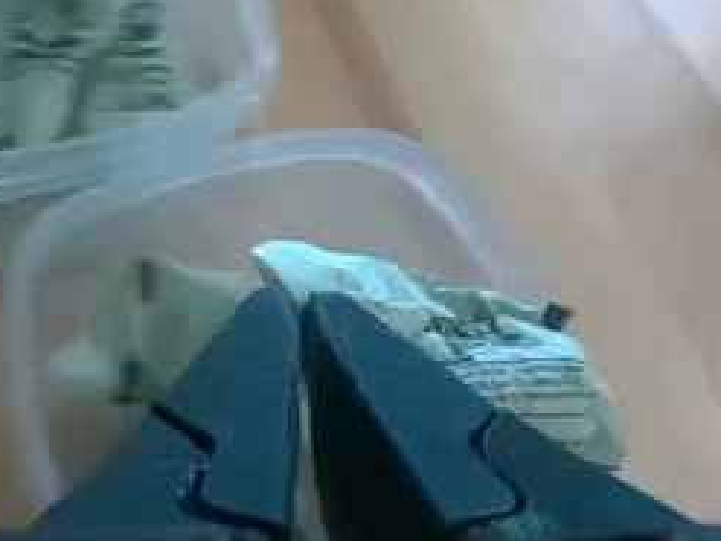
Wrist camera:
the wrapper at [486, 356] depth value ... 13.0 centimetres.
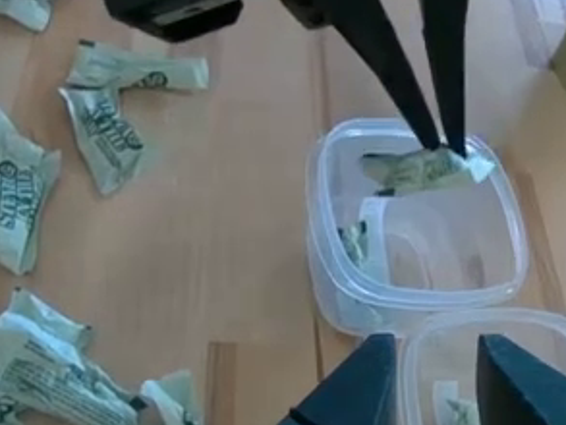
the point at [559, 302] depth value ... 29.9 centimetres.
